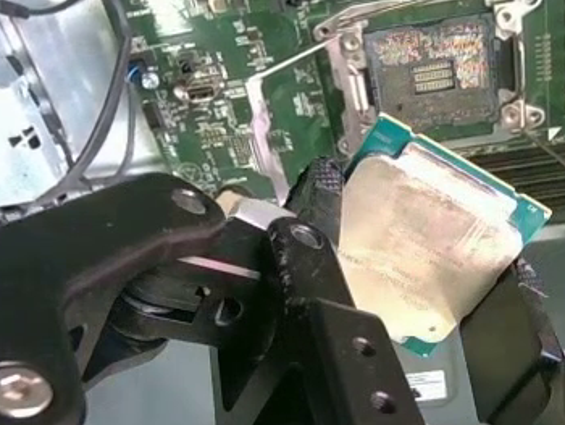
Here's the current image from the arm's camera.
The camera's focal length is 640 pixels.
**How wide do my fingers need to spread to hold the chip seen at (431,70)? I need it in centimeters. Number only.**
5.7

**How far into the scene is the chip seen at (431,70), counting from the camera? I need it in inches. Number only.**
11.8

